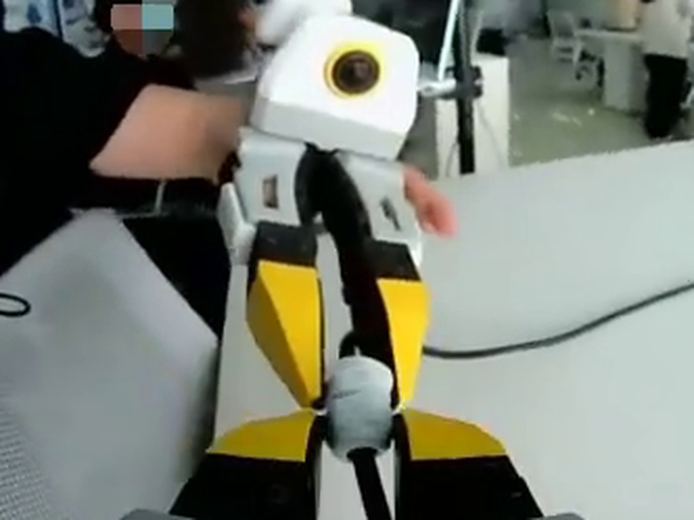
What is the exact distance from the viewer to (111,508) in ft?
0.704

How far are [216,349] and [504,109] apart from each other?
1951mm

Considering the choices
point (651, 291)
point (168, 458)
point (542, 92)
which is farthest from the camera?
point (542, 92)

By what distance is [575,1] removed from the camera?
13.657 ft

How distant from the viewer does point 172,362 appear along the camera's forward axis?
1.140ft

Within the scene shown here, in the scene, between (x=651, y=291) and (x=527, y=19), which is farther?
(x=527, y=19)

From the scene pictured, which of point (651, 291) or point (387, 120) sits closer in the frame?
point (387, 120)

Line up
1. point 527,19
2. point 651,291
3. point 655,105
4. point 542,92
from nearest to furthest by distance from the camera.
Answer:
point 651,291
point 655,105
point 542,92
point 527,19

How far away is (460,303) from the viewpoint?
1.358ft

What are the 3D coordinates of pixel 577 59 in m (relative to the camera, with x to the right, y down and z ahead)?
(2.513, -2.068, 3.927)

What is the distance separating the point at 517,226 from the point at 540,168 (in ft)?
0.710

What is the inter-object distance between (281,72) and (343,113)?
0.035m

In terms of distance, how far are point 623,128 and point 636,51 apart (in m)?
0.745

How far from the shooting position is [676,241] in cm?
43.8

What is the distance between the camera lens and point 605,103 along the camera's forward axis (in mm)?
3587

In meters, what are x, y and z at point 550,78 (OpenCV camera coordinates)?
(2.308, -1.966, 4.274)

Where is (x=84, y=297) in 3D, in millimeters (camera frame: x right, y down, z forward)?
(-194, 34, 288)

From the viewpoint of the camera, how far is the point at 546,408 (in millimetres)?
292

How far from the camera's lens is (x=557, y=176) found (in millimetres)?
638

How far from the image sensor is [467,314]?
1.313 feet

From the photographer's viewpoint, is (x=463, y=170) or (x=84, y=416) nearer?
(x=84, y=416)

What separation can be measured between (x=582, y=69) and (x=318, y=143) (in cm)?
487.7

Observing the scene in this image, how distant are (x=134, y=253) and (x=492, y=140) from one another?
1.943 meters
